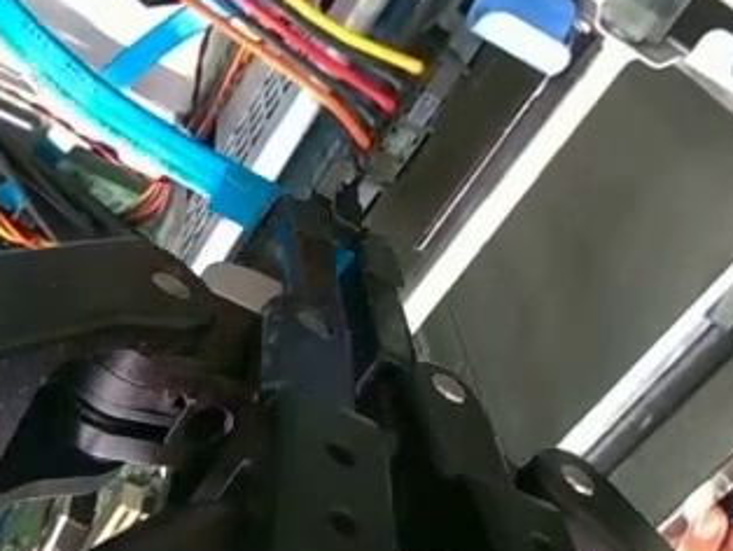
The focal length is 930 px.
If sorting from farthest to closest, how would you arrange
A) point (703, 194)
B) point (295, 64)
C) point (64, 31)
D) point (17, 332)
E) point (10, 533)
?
1. point (10, 533)
2. point (64, 31)
3. point (703, 194)
4. point (295, 64)
5. point (17, 332)

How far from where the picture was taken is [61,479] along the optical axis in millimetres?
101

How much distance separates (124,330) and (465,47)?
8.3 cm

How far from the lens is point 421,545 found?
0.107m

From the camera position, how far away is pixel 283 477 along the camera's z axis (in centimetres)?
8.2

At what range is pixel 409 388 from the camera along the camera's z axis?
0.124 meters

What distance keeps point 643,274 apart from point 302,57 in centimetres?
10.9

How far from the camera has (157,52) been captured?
0.236 metres

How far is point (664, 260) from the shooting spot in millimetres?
216

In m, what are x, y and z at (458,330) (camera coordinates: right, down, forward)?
(0.028, 0.017, 0.294)

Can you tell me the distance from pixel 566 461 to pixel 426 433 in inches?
0.88

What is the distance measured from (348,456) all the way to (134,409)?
0.095 ft

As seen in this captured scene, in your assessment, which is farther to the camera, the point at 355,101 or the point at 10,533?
the point at 10,533

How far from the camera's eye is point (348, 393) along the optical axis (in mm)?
108

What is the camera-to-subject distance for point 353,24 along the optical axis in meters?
0.159

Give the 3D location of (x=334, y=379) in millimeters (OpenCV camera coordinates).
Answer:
(-4, 12, 109)

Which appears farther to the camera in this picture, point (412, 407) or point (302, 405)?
point (412, 407)
